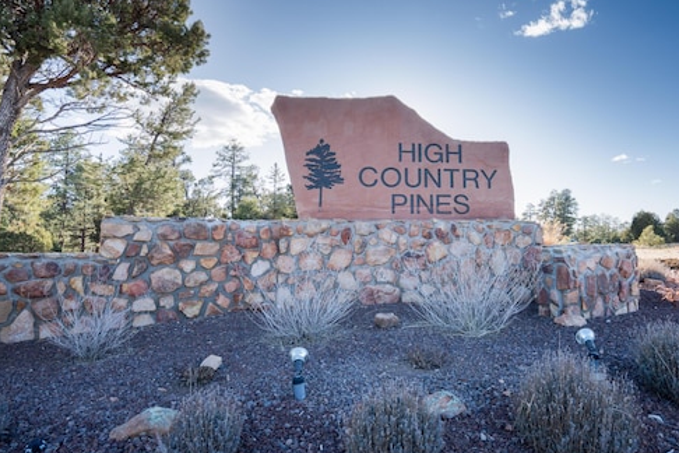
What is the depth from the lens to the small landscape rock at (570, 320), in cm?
447.3
